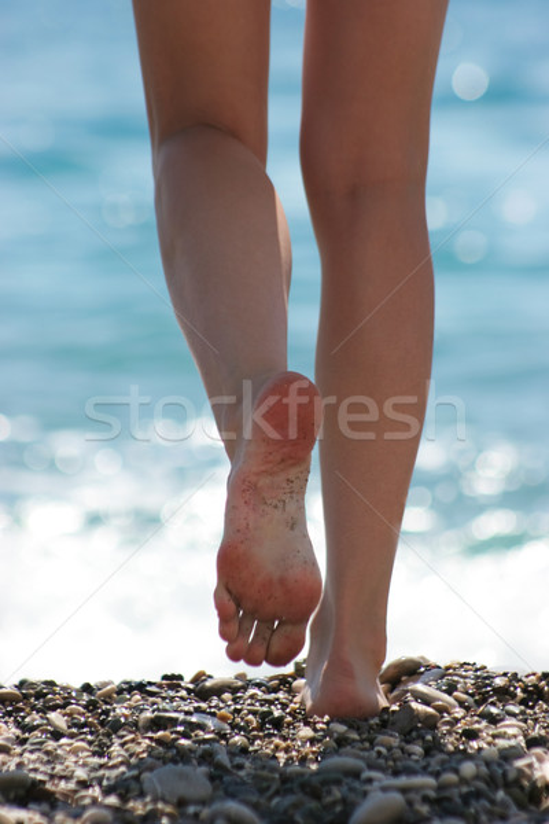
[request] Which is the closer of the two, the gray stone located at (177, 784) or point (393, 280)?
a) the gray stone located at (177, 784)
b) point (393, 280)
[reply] a
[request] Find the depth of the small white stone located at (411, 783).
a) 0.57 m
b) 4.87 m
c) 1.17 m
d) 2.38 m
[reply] c
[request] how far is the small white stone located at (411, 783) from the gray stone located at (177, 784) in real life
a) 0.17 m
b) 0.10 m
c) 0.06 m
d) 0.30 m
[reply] a
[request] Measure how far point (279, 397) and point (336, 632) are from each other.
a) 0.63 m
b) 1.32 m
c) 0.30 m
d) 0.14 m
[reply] c
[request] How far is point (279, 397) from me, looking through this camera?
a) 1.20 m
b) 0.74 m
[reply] a
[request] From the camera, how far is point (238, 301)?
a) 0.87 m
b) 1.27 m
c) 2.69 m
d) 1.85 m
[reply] b
